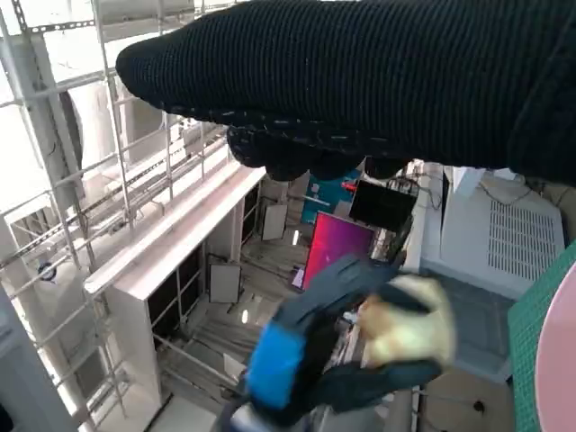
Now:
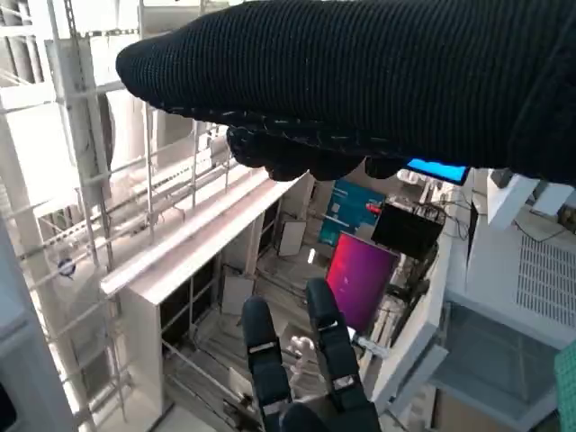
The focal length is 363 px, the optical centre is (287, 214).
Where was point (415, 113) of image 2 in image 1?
on the gripper
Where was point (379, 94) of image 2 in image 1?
on the gripper
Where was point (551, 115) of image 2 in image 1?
on the gripper
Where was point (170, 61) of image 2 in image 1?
on the gripper
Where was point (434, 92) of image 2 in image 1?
on the gripper
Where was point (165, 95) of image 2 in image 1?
on the gripper
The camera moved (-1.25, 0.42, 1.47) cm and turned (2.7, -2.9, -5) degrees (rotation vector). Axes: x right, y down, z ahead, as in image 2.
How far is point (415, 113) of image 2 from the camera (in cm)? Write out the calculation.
In image 1: it moves with the camera, so can't triangulate
Depth: about 5.8 cm
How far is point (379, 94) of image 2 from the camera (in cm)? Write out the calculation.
In image 1: it moves with the camera, so can't triangulate
Depth: about 5.9 cm
